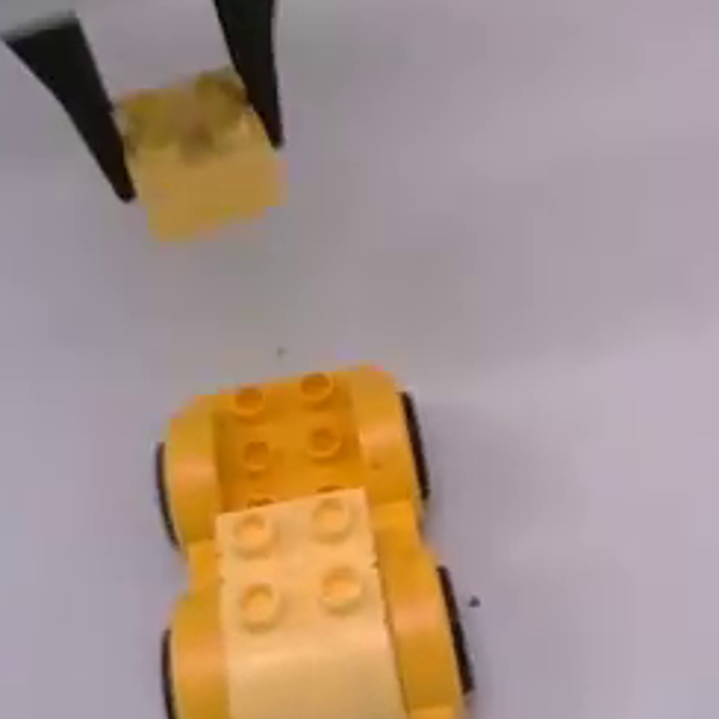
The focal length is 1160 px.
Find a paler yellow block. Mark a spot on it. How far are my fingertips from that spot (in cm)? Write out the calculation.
Where the fingertips would meet: at (465, 643), depth ~ 9.5 cm
Paler yellow block: at (304, 635), depth ~ 22.0 cm
Ahead = object depth - fingertip depth = 22.0 - 9.5 = 12.5 cm
Right of the fingertips ~ -3.0 cm
Down from the fingertips ~ 4.4 cm
Total distance = sqrt(ahead**2 + right**2 + down**2) = sqrt(12.5**2 + (-3.0)**2 + 4.4**2) = 13.6 cm
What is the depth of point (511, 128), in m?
0.382
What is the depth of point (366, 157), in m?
0.376
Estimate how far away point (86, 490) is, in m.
0.292
